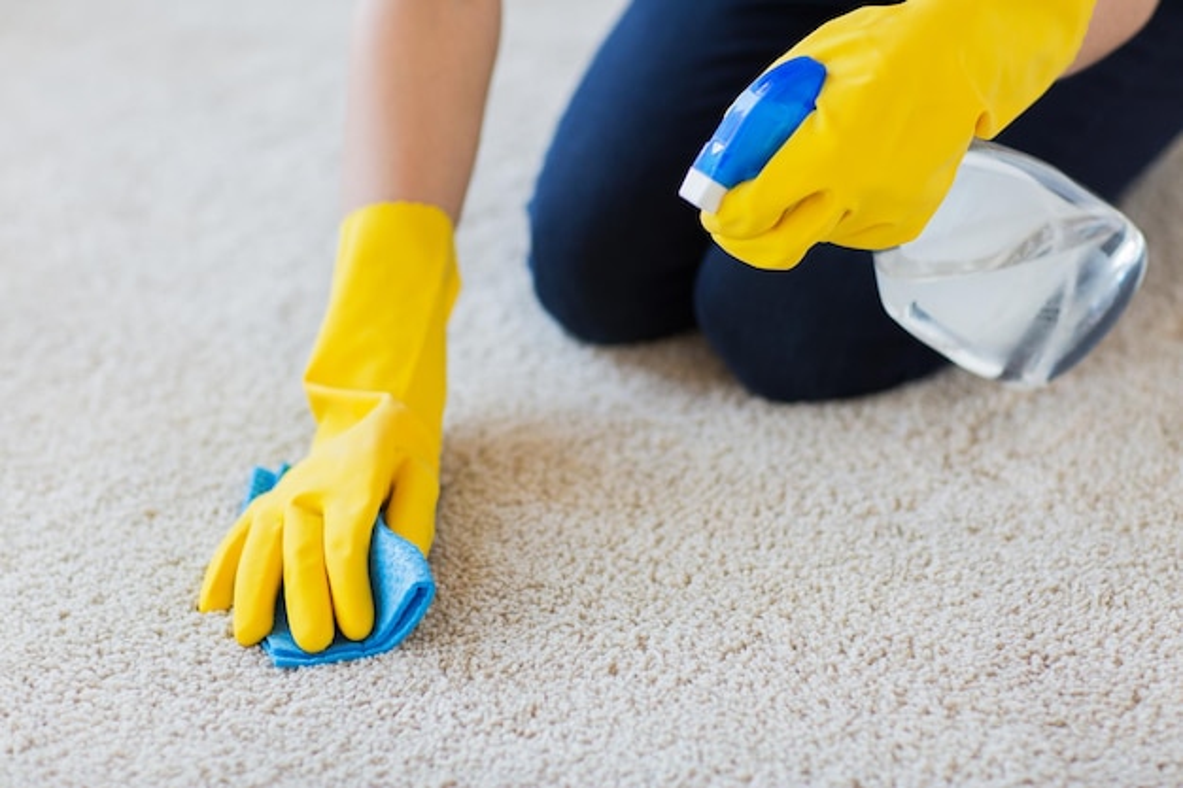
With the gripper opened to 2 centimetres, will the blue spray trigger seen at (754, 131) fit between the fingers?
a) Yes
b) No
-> b
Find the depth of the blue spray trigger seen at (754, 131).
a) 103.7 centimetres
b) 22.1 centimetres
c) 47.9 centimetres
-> a
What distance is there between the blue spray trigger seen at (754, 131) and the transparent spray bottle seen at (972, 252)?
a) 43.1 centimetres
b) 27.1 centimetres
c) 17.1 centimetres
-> b
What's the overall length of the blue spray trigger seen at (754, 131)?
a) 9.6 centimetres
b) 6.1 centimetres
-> a
